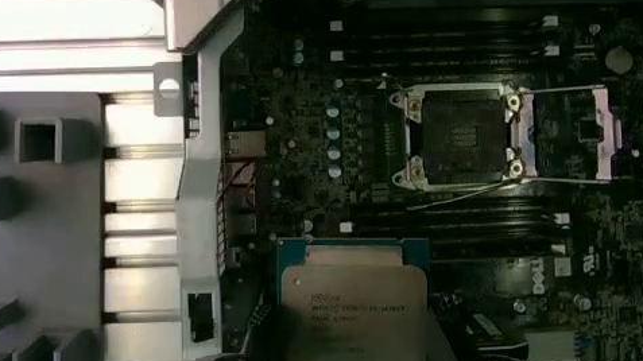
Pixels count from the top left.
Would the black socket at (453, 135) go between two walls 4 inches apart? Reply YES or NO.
YES
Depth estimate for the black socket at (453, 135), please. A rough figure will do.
15 inches
